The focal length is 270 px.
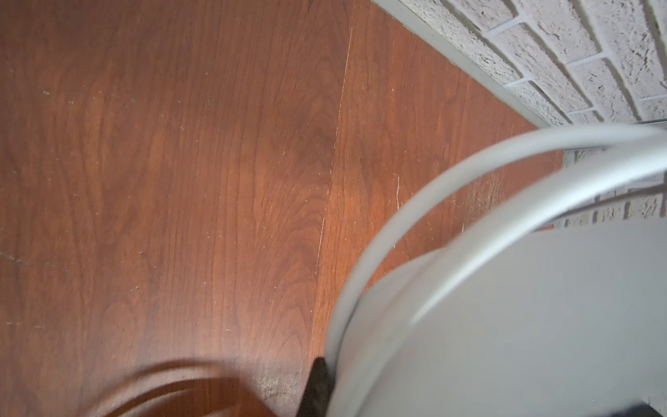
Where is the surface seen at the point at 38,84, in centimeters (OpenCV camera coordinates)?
(-17.0, -6.7, 16.0)

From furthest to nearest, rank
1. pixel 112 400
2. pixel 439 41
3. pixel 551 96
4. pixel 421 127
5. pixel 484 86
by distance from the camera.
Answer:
pixel 551 96 > pixel 484 86 > pixel 439 41 > pixel 421 127 > pixel 112 400

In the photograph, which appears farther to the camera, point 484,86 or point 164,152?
point 484,86

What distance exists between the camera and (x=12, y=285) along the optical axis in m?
0.158

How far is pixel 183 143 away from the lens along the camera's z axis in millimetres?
201

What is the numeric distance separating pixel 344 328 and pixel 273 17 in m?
0.243

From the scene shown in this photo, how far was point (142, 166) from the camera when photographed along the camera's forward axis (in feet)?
0.618

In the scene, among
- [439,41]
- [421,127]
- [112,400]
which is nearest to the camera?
[112,400]

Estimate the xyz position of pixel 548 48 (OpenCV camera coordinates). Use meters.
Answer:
(0.299, -0.208, 0.380)

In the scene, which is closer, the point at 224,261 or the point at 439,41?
the point at 224,261

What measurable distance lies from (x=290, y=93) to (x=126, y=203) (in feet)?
0.487

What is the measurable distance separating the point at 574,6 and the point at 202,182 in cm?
43.6

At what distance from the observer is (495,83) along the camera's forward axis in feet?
1.516

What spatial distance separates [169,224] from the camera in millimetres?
199

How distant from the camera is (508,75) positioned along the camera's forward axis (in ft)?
1.488

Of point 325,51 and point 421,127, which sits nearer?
point 325,51

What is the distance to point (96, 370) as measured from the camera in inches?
7.14

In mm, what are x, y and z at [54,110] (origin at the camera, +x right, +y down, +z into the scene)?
(-165, -54, 164)

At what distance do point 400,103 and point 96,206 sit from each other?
29.3cm

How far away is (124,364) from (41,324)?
0.053 metres

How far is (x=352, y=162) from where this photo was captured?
11.28 inches

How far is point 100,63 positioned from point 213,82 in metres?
0.066

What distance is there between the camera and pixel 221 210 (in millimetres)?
219
